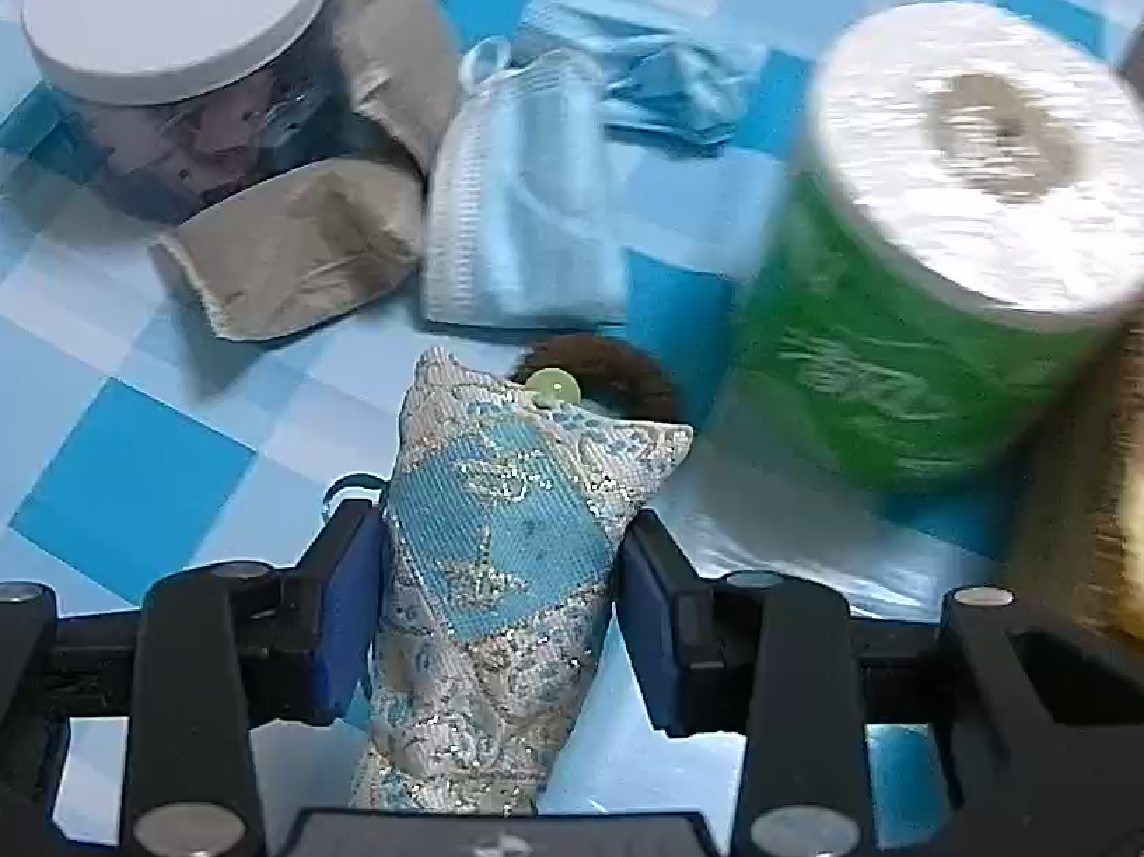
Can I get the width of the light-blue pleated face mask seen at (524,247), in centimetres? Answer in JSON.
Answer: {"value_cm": 5}
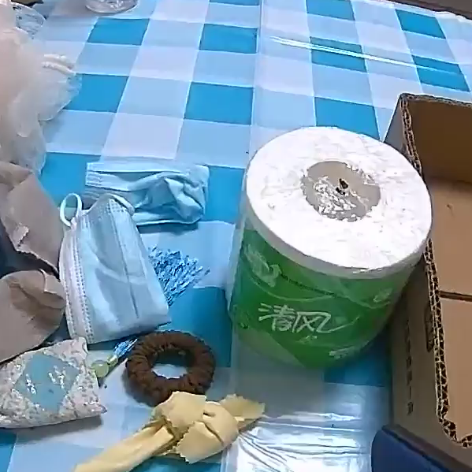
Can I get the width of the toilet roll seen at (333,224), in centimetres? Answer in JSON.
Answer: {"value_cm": 9}
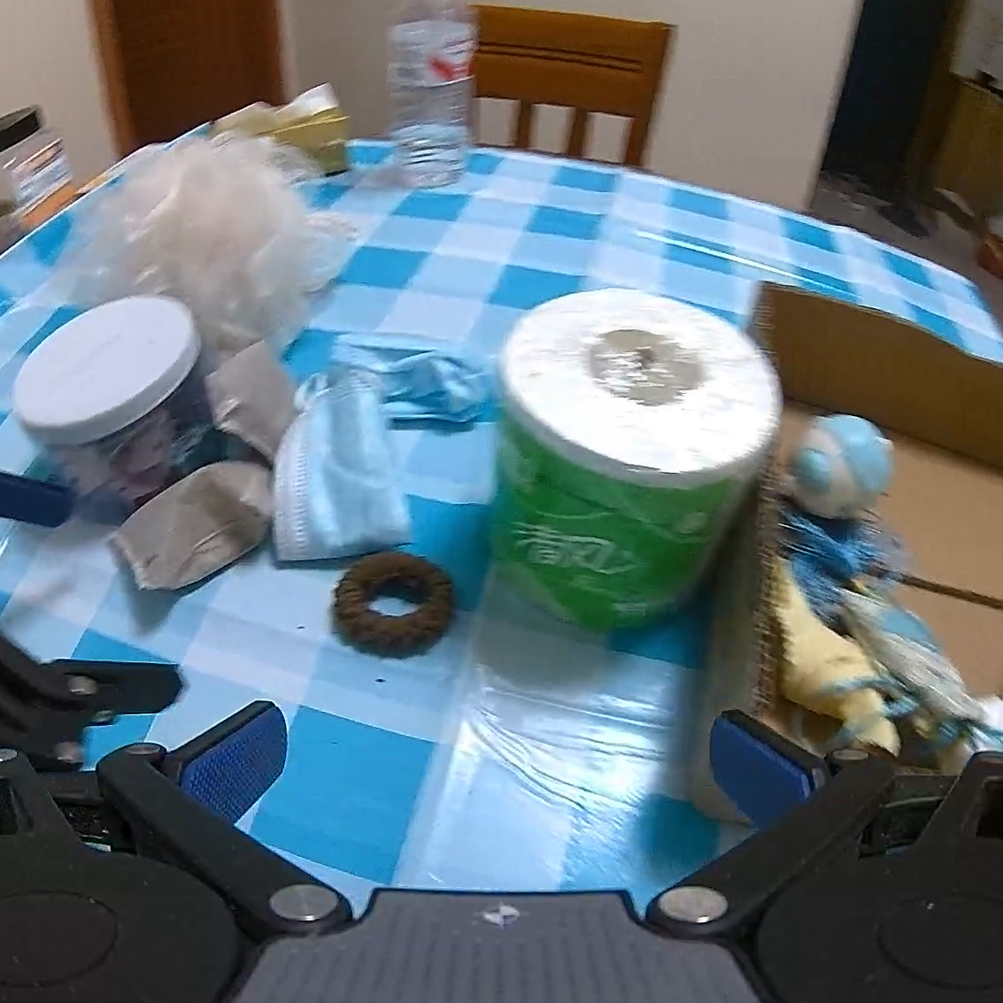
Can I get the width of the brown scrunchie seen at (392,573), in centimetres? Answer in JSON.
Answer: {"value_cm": 5}
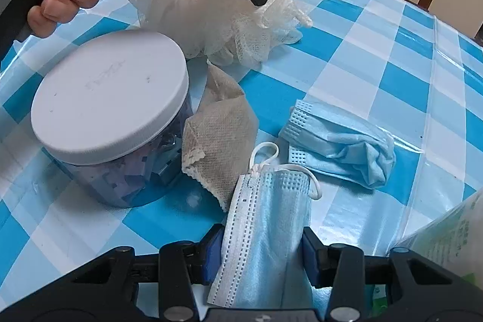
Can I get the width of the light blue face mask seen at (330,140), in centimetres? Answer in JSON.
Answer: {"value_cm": 4}
